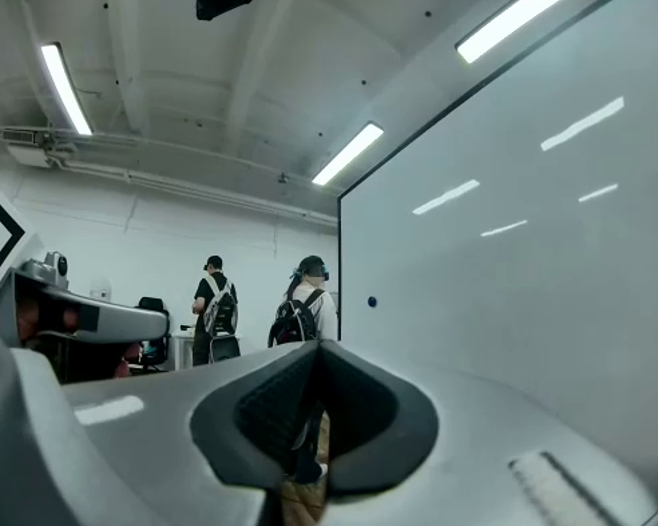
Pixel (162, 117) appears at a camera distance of 2.03 m.
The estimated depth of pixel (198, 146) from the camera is 2.78 m.
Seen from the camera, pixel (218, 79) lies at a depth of 1.69 m.
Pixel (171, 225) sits 2.67 m from the camera.
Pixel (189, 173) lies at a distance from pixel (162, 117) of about 1.01 m.
